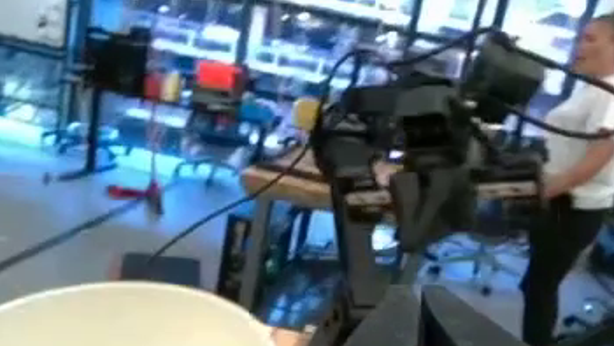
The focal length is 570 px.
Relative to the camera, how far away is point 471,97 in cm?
51.7

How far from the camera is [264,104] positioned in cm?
479.4

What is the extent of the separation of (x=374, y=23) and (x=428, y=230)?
466.4 cm

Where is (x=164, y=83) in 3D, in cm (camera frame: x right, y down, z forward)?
(-109.2, -68.4, 460.5)

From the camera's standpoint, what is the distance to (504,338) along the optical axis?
76 mm

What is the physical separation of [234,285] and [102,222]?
1.355 meters

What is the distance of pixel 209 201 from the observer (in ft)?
15.272

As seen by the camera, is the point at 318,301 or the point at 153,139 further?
the point at 153,139

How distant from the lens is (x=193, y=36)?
4.901 metres

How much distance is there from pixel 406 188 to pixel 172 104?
14.214 feet

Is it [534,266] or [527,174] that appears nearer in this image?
[527,174]

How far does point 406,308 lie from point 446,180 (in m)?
0.416

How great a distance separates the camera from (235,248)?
2.890 meters

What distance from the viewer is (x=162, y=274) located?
309.7 cm

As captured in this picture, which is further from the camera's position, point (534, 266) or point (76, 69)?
point (76, 69)

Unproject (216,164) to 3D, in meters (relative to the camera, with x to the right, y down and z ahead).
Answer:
(-0.733, -0.063, 4.839)

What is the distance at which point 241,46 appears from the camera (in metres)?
4.905

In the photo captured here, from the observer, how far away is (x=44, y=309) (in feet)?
1.019

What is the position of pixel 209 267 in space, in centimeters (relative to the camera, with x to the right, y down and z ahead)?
(-55.1, 55.0, 331.7)

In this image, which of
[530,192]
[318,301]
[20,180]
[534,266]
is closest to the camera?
[530,192]

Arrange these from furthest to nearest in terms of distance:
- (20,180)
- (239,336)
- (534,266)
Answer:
(20,180), (534,266), (239,336)

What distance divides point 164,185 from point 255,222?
2715mm

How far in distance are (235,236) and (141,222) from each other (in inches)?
47.98
